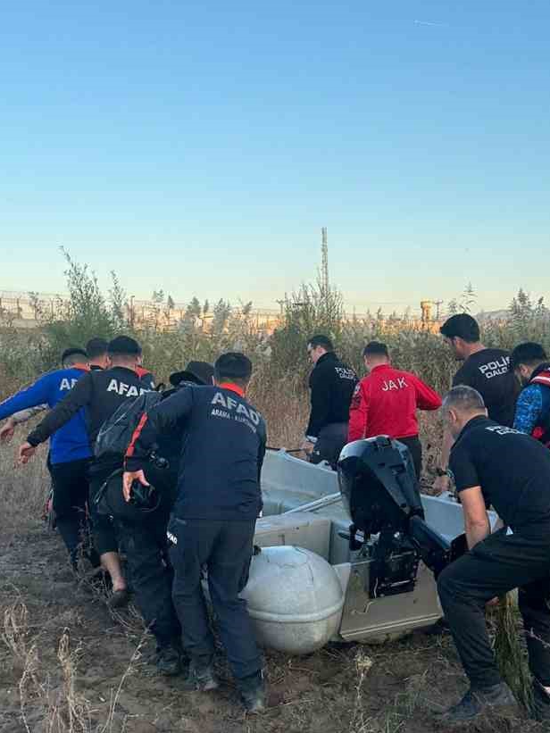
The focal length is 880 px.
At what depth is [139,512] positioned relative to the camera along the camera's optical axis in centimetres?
491

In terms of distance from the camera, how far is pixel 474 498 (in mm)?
4177

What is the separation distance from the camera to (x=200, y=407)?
464 cm

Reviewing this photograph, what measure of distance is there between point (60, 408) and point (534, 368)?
309 cm

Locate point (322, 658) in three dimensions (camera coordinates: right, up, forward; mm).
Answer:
(275, -1687, 5007)

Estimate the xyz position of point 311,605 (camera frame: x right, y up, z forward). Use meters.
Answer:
(0.18, -1.22, 4.42)

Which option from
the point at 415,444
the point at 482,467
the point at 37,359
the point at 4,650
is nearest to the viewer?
the point at 482,467

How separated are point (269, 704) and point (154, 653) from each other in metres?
0.92

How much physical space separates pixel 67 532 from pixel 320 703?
8.55ft

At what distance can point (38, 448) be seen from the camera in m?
10.0

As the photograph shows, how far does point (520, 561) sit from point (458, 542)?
0.62 metres

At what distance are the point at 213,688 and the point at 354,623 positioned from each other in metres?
0.83

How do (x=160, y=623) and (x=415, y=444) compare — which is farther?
(x=415, y=444)

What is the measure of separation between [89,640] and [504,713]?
8.01 feet

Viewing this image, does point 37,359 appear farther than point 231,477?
Yes

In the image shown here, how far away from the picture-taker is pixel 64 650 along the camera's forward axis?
14.9 feet

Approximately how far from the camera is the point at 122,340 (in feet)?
19.7

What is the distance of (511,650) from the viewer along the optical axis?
4.63 meters

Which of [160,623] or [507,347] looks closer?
[160,623]

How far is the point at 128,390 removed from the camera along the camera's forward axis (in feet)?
19.4

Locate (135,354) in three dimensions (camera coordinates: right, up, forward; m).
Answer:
(-0.96, 0.08, 6.08)

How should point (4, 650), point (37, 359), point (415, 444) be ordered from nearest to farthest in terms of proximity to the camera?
point (4, 650) → point (415, 444) → point (37, 359)

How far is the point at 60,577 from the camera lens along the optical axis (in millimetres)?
6294
